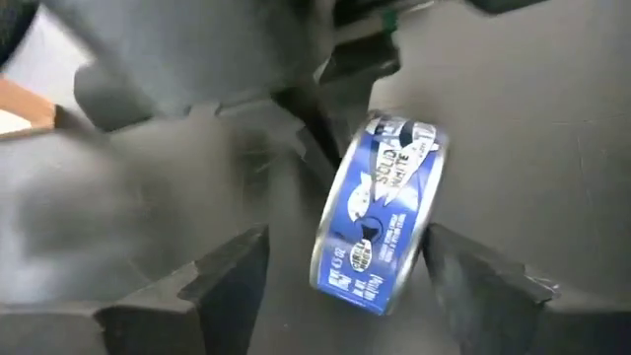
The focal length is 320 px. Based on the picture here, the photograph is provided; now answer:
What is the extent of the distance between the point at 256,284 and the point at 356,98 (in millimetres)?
76

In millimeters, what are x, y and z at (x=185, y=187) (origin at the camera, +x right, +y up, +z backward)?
(-86, -5, -208)

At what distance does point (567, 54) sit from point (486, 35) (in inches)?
1.89

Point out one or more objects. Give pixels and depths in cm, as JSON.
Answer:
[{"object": "blue-labelled round metal tin", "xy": [380, 211], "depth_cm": 10.3}]

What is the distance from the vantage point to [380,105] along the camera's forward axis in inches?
7.92

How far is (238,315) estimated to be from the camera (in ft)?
0.250

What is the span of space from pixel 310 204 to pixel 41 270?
0.185 meters

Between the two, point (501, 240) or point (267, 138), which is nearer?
point (501, 240)

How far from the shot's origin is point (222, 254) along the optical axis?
0.079 metres

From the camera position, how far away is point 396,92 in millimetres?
202

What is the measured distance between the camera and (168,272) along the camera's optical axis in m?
0.196

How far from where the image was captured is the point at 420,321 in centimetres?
17.0

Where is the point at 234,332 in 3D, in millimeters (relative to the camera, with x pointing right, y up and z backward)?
(-20, -36, -75)

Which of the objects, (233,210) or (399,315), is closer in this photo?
(399,315)

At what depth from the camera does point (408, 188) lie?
3.99 inches

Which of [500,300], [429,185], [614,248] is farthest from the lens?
[614,248]

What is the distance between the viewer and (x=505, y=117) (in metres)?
0.189

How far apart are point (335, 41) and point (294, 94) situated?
24 millimetres
